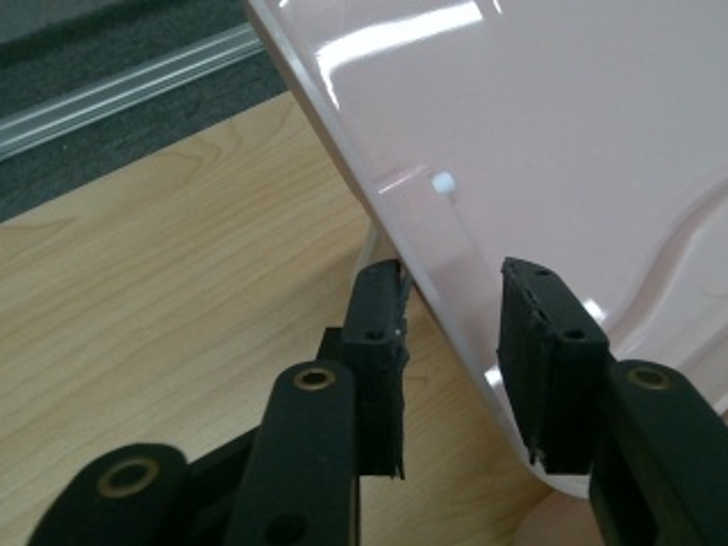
Measured from the camera, the closer of the surface at (39, 481) and the surface at (428, 228) is the surface at (428, 228).
The surface at (176, 153) lies at roughly 278 millimeters from the camera.
Between the surface at (672, 417) and the surface at (453, 169), the one more in the foreground is the surface at (672, 417).
The z-distance from the camera to the surface at (524, 483) is 214 millimeters.
Along the camera's viewing axis, the surface at (462, 428) is 223 millimeters out.
Between the surface at (462, 428) and the surface at (428, 228), the distance is 120 millimeters.
The vector from the surface at (672, 417) to the surface at (453, 169) has a length of 107 millimeters.
